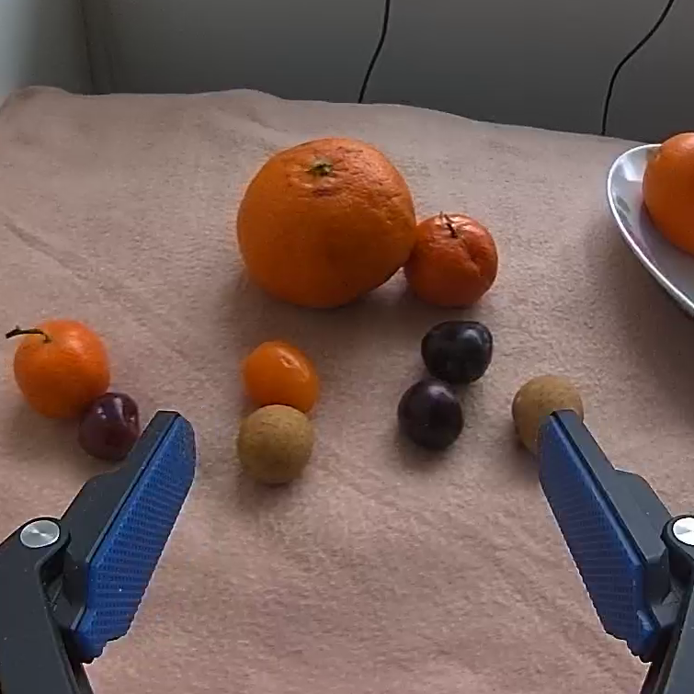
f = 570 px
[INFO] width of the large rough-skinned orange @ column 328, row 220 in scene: 7 cm.
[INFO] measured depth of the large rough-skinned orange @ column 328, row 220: 21 cm.
